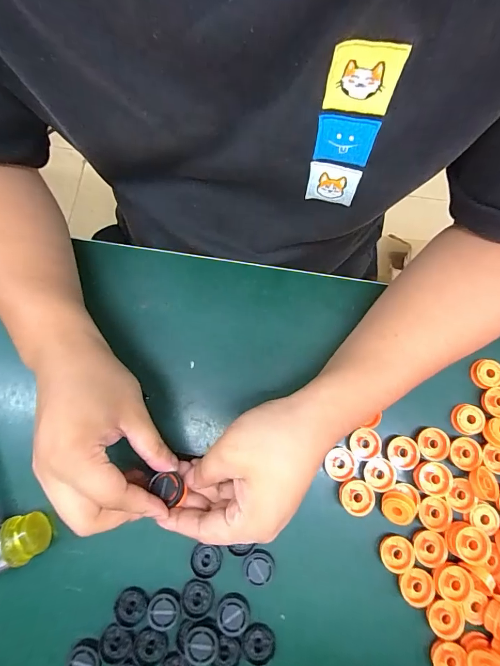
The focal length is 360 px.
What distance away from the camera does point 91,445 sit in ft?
0.723

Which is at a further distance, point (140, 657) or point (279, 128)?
point (140, 657)

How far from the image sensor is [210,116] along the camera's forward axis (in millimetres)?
235

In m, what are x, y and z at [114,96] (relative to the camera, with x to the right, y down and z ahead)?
(-0.088, -0.153, 0.234)

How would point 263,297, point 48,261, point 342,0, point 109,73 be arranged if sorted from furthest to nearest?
point 263,297, point 48,261, point 109,73, point 342,0

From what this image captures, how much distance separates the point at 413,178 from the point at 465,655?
0.348 metres

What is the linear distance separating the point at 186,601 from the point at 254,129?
13.85 inches

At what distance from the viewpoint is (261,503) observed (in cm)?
22.2

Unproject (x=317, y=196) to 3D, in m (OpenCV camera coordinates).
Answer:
(0.053, -0.107, 0.283)

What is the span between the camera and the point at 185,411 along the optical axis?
0.317 m

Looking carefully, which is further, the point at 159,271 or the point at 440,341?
the point at 159,271

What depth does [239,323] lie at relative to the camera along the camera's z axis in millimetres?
338

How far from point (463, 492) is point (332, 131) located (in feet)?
0.947

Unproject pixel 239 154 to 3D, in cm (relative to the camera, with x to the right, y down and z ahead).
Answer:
(-0.8, -13.0, 26.2)

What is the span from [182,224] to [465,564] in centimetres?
37.0

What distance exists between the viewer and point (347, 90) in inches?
7.67

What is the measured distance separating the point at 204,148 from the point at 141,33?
0.082 metres

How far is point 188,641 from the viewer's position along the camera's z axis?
10.55 inches

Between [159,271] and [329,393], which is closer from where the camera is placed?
[329,393]

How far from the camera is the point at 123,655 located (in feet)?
0.904

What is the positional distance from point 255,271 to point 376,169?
14.1cm

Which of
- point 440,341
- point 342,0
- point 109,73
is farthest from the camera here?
point 440,341

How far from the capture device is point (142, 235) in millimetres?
383
